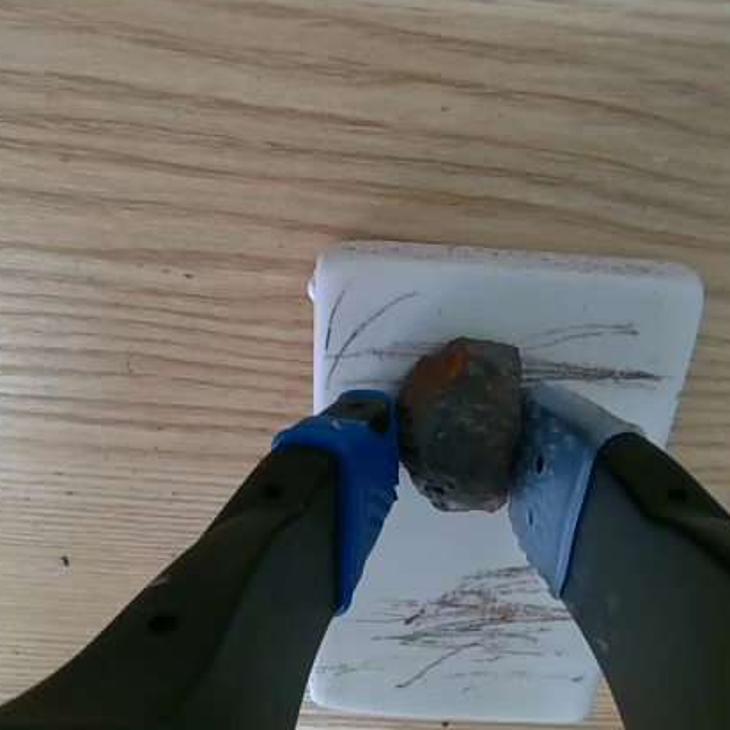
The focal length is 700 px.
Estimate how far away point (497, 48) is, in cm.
10.4
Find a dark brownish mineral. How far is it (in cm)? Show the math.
Pixel: (461, 396)
Opposite edges: (399, 425), (520, 425)
Apparent size = 520 - 399 = 121 px
True size ≈ 2.2 cm
Depth = focal length · true size / apparent size = 700 · 2.2 / 121 = 12.7 cm
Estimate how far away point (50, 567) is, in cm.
15.0
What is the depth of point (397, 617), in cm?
14.1
